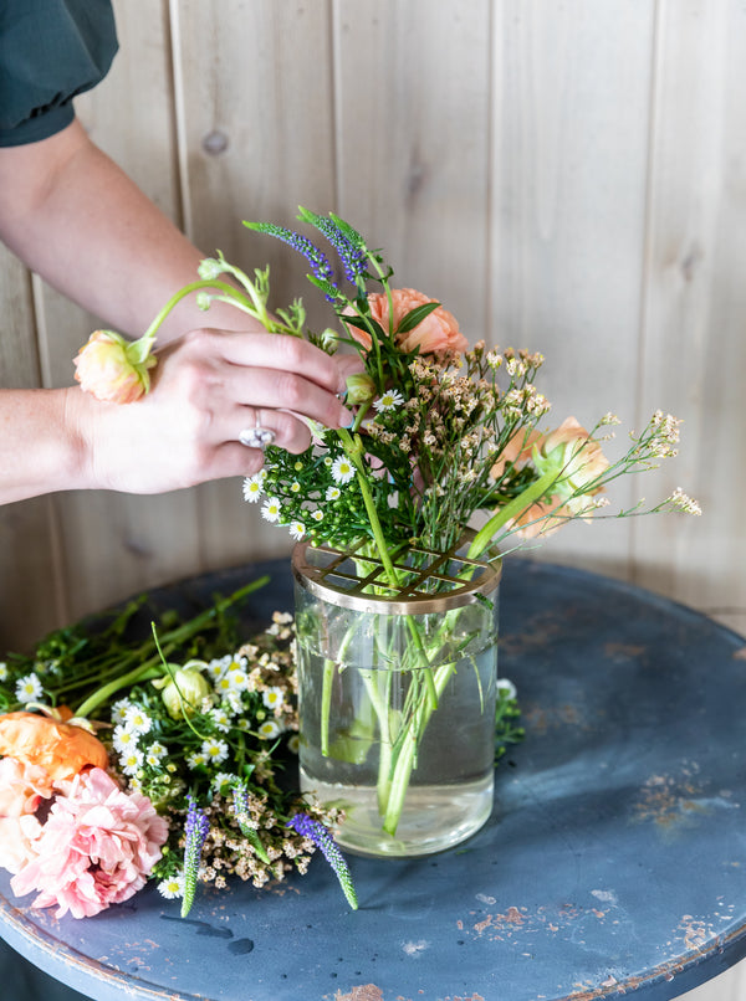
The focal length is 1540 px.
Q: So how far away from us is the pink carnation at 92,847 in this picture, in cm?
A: About 76.9 cm from the camera.
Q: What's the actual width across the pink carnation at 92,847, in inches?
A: About 3.0 in across.
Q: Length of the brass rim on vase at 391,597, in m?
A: Best guess, 0.105 m.
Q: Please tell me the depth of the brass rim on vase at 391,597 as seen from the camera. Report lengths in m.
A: It's about 0.769 m away.
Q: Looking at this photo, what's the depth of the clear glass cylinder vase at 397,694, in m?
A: Close to 0.799 m.
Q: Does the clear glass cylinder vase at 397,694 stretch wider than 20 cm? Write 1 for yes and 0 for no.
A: 0
